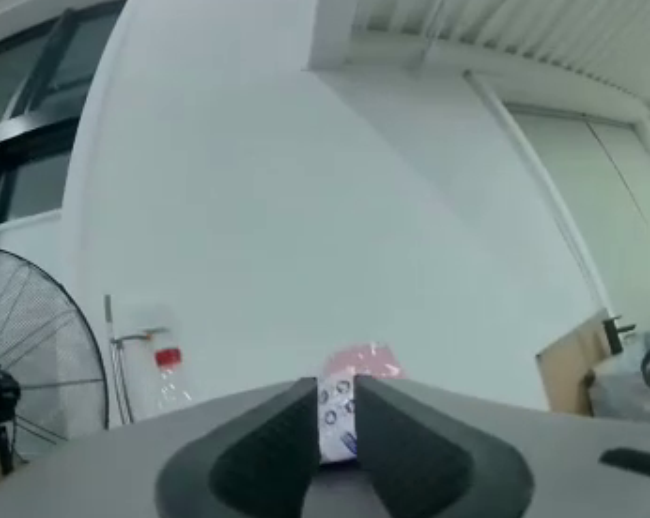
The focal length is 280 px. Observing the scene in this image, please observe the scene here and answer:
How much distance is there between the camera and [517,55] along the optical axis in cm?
182.8

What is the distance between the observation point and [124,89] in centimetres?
112.0

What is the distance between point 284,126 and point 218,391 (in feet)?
3.53

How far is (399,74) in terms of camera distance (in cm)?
148.6

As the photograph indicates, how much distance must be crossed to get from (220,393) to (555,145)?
2.83m

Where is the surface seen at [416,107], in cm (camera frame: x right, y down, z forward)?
(50.5, -83.2, 139.2)

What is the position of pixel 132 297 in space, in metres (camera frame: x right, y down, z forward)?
(-0.636, 0.137, 0.843)

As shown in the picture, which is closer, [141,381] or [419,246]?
[141,381]

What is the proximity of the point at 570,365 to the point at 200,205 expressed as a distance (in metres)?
1.69

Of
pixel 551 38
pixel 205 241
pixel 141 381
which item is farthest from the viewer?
pixel 551 38

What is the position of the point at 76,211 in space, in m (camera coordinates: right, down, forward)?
(-0.967, -0.166, 0.889)

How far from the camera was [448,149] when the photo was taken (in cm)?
132.1

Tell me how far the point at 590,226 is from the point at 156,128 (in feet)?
9.11

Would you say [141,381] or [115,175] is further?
[115,175]

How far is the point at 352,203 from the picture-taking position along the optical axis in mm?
1100

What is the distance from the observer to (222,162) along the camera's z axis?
3.496 ft

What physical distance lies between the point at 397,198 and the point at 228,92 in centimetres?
95.4

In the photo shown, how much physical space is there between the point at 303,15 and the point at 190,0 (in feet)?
4.04

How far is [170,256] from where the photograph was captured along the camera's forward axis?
91.0 cm

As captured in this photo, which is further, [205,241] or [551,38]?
[551,38]

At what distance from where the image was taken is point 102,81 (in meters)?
1.11

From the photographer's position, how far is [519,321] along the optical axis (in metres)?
1.05

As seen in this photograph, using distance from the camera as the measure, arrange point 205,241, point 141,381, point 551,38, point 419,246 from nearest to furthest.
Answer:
point 141,381
point 205,241
point 419,246
point 551,38
